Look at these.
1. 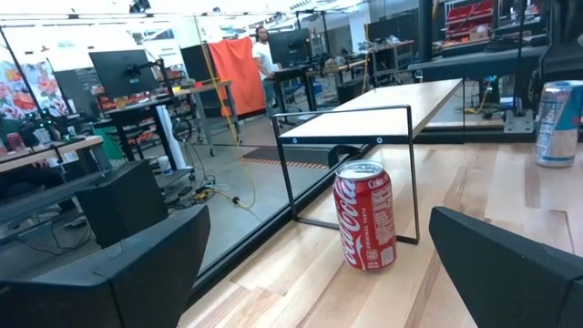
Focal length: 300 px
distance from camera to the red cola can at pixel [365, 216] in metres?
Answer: 0.317 metres
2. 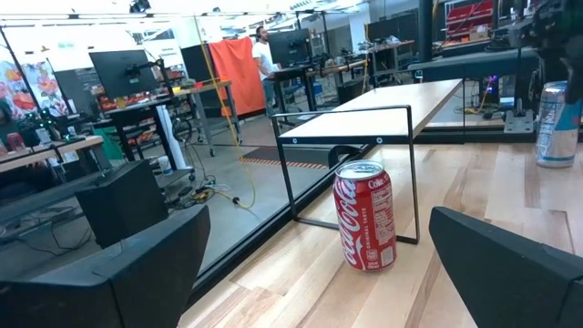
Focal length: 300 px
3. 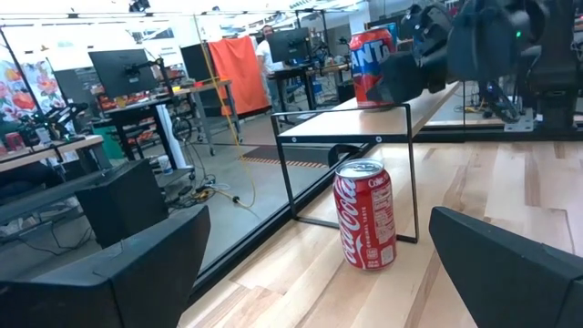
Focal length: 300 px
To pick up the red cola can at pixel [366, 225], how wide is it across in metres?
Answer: 0.061 metres
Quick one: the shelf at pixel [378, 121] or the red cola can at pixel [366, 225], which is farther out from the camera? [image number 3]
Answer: the shelf
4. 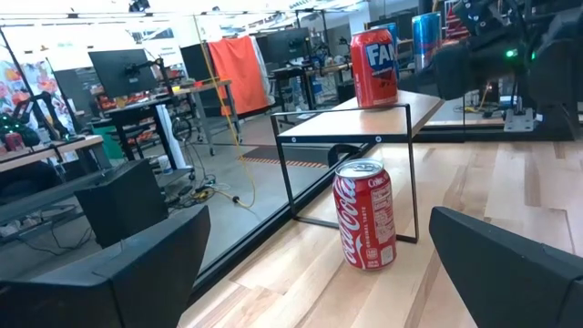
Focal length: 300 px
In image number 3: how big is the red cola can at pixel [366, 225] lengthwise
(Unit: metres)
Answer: 0.129 metres
